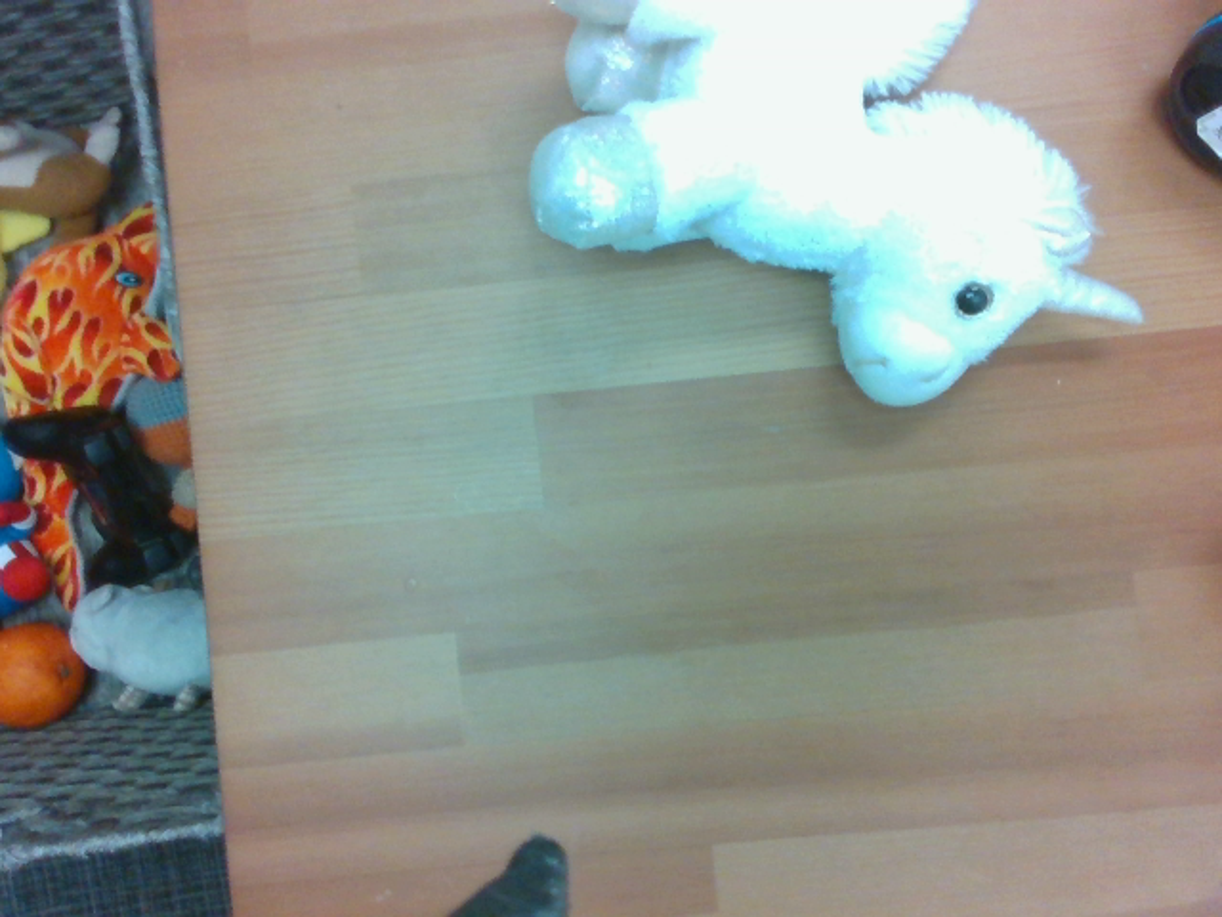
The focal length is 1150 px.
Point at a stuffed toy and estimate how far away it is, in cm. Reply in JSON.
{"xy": [823, 172], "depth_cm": 39.1}
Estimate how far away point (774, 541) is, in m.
0.45
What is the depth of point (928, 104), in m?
0.41
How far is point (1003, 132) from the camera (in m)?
0.41
